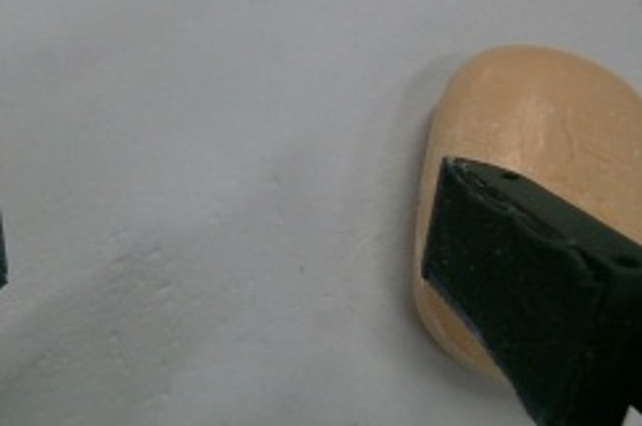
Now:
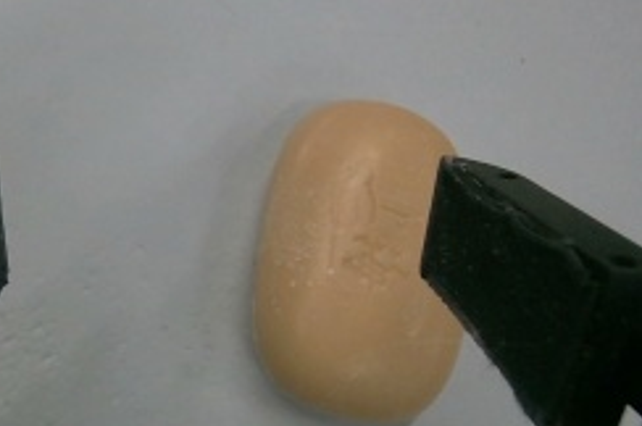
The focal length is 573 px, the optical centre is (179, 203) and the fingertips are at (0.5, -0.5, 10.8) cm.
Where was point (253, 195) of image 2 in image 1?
[402, 143]
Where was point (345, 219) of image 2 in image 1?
[539, 156]
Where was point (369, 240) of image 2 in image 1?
[568, 182]
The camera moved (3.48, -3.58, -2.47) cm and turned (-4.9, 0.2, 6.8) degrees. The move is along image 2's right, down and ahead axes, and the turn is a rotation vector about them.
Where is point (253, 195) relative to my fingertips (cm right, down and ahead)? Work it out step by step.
In image 1: (402, 143)
Lens distortion: small
With the camera's turn undone = (402, 143) rotated by (4.9, -0.2, -6.8) degrees = (391, 67)
Disparity in x = 391 - 253 = 138 px
Pixels from centre = 391 - 179 = 212 px
Depth = (focal length · move right - pixels from centre · move ahead) / disparity = (573 · 3.48 - 212 · (-2.47)) / 138 = (1994.04 - (-523.64)) / 138 = 2517.68 / 138 = 18.2 cm
Right of the camera = (x - centre x) · depth / focal length = (253 - 179) · 18.2 / 573 = 2.4 cm
Down from the camera = (y - centre y) · depth / focal length = (195 - 203) · 18.2 / 573 = -0.3 cm
From the fingertips = (right, down, depth) - fingertips = (2.4, -0.3, 18.2) - (0.5, -0.5, 10.8) = (1.9, 0.2, 7.4) cm
Would closing now pinch that exact spot? no
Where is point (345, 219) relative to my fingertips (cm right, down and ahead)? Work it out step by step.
In image 1: (539, 156)
Lens distortion: small
With the camera's turn undone = (539, 156) rotated by (4.9, -0.2, -6.8) degrees = (530, 64)
Disparity in x = 530 - 345 = 185 px
Pixels from centre = 530 - 179 = 351 px
Depth = (focal length · move right - pixels from centre · move ahead) / disparity = (573 · 3.48 - 351 · (-2.47)) / 185 = (1994.04 - (-866.97)) / 185 = 2861.01 / 185 = 15.5 cm
Right of the camera = (x - centre x) · depth / focal length = (345 - 179) · 15.5 / 573 = 4.5 cm
Down from the camera = (y - centre y) · depth / focal length = (219 - 203) · 15.5 / 573 = 0.4 cm
From the fingertips = (right, down, depth) - fingertips = (4.5, 0.4, 15.5) - (0.5, -0.5, 10.8) = (4.0, 0.9, 4.7) cm
Would closing now pinch that exact spot? no
